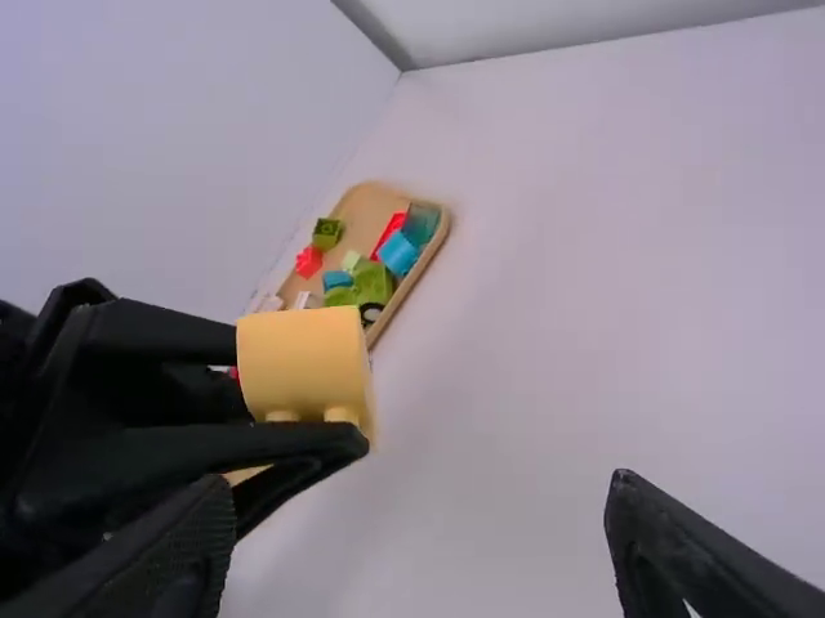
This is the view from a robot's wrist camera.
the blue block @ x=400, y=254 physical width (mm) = 36
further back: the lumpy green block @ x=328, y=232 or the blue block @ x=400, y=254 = lumpy green block
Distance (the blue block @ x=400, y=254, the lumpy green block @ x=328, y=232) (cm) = 20.0
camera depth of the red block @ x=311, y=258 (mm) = 659
